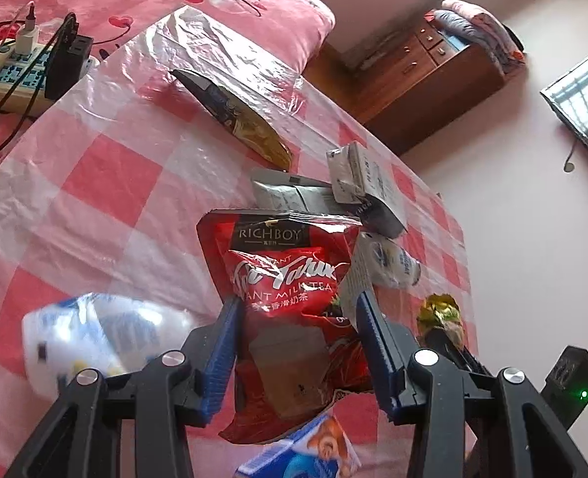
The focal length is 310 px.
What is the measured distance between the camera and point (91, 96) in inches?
6.95

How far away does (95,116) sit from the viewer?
0.175 metres

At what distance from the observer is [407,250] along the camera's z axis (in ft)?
1.222

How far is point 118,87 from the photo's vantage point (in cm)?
19.6

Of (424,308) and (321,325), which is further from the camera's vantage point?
(424,308)

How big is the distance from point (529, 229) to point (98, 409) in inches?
44.18

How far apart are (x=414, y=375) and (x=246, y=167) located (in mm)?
220

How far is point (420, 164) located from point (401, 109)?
1.027 ft

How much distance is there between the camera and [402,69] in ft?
5.084

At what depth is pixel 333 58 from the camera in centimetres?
220.7

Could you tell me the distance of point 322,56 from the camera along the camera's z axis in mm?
2071

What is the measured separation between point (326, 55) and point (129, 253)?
2510 mm

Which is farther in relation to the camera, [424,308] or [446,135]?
[446,135]

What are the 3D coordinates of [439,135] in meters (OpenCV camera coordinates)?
(0.804, -0.566, 1.470)

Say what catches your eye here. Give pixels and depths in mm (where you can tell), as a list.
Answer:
- dark carton [364, 188]: 242 mm
- clear plastic bottle [107, 341]
- wooden dresser [429, 74]: 1267 mm
- red milk tea packet [285, 297]: 111 mm
- blue tissue pack [300, 470]: 140 mm
- checked table [107, 178]: 169 mm

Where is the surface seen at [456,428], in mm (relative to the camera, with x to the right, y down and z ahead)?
(35, 42, 50)

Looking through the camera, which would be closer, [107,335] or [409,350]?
[409,350]

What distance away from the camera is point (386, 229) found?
0.302 metres
